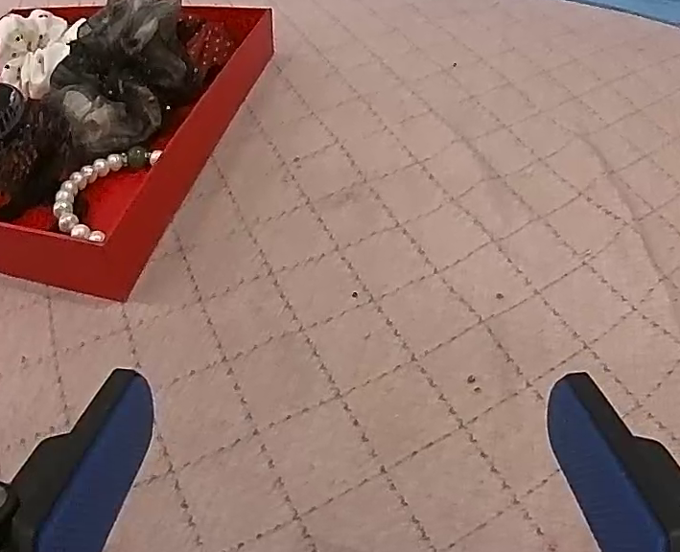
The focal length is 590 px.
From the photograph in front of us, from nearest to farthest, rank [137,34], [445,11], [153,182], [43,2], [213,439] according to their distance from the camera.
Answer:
[213,439] → [153,182] → [137,34] → [445,11] → [43,2]

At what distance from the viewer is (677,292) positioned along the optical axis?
0.801 ft

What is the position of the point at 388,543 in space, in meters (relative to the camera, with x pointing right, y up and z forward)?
(0.015, -0.087, 0.176)

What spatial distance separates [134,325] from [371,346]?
99mm

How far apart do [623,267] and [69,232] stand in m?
0.263

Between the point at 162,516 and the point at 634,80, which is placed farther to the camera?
the point at 634,80

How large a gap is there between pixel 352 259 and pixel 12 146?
187mm

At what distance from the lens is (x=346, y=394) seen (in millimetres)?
217

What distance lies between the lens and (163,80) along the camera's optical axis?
29.9 centimetres

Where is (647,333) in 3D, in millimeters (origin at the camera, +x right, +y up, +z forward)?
(133, -28, 230)

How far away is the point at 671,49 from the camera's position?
403 mm

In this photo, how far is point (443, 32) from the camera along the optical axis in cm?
41.7

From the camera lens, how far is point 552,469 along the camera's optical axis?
0.191 metres

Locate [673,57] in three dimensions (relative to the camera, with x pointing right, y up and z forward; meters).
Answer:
(0.269, 0.169, 0.393)

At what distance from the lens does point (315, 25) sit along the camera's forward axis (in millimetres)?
427

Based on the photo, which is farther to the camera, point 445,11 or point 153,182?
point 445,11

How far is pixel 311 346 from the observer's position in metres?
0.232

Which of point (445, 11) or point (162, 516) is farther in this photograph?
point (445, 11)

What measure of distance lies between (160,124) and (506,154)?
19.5cm

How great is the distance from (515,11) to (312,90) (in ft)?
0.696

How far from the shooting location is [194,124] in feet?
0.939

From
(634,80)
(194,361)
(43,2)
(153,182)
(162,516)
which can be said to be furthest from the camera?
(43,2)

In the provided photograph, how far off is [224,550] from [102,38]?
264 mm
